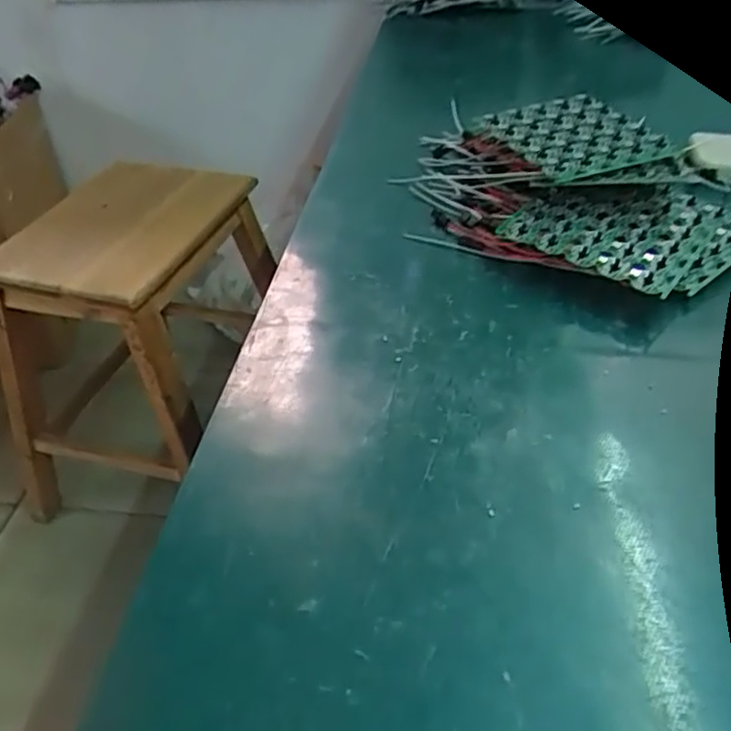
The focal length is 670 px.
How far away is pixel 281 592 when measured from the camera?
0.930 feet

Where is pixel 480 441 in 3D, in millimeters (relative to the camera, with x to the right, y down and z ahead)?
(60, 39, 348)

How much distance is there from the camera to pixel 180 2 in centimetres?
124.2

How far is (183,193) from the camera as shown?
3.463 ft

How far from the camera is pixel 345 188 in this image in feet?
1.850

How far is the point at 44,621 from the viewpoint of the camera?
3.472ft

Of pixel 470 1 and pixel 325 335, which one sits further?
pixel 470 1

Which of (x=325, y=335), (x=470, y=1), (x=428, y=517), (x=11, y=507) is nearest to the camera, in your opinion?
(x=428, y=517)

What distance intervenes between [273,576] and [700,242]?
35.2cm

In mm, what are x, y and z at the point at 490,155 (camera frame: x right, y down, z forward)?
(98, -166, 530)

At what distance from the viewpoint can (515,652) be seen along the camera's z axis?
0.264 meters

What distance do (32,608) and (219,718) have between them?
996 mm

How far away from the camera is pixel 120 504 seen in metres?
1.189

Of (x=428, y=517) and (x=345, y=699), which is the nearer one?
(x=345, y=699)

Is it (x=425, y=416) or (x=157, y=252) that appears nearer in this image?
(x=425, y=416)

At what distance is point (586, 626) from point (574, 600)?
0.012 m

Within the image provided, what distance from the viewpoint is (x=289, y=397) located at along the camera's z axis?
0.372m

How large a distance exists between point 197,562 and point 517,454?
0.163 meters

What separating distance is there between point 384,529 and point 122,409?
1328 millimetres

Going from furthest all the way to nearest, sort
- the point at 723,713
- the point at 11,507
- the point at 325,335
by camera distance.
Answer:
the point at 11,507 > the point at 325,335 > the point at 723,713

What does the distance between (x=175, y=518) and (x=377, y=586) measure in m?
0.098

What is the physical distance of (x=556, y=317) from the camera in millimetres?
426

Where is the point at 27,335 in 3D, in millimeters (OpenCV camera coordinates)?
(-719, -63, 1434)
